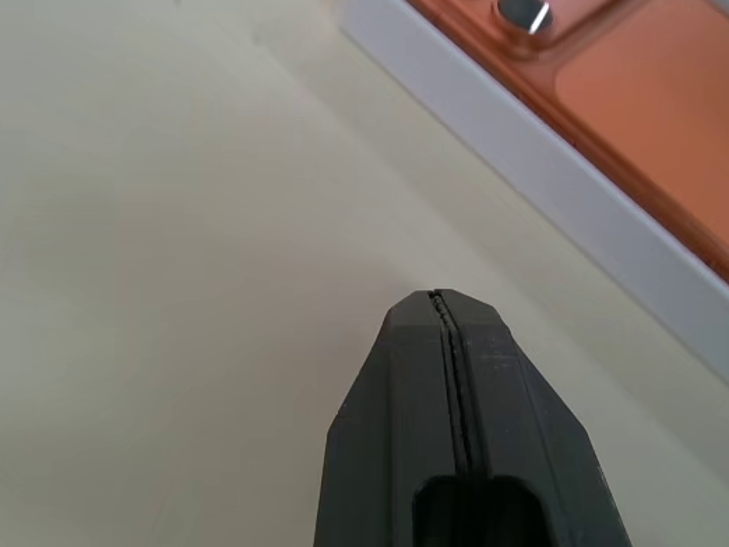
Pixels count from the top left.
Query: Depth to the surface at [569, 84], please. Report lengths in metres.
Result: Approximately 0.117 metres.
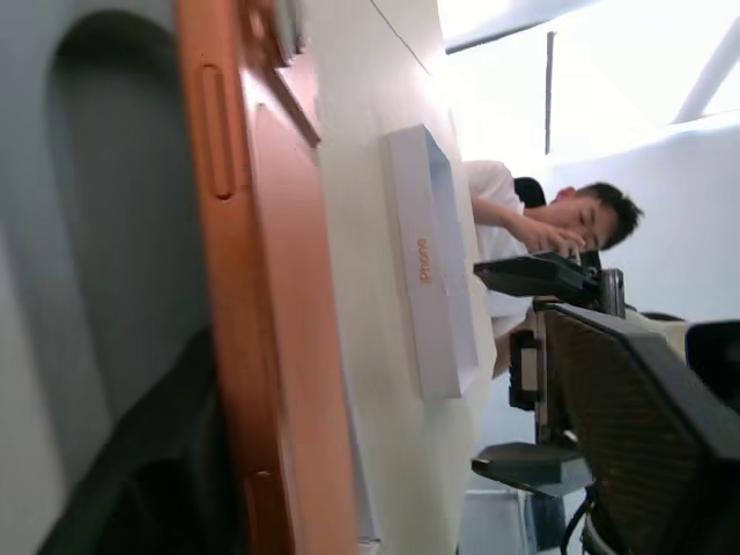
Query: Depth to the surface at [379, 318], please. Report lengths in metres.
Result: Approximately 0.262 metres.
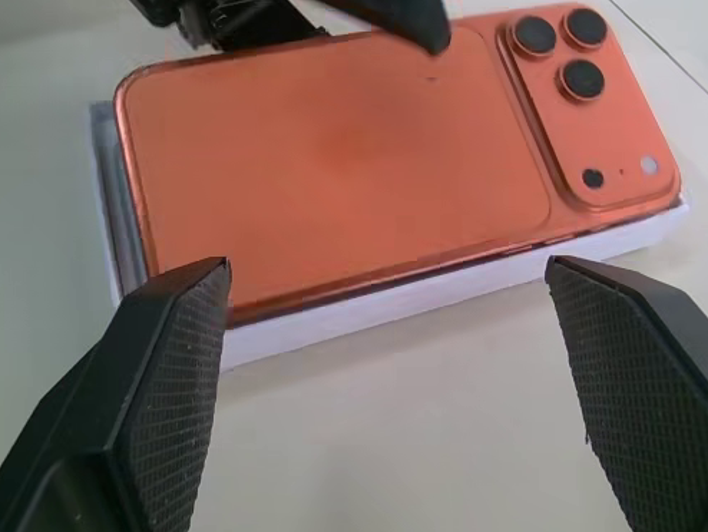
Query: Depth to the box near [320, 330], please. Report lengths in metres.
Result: Approximately 0.160 metres.
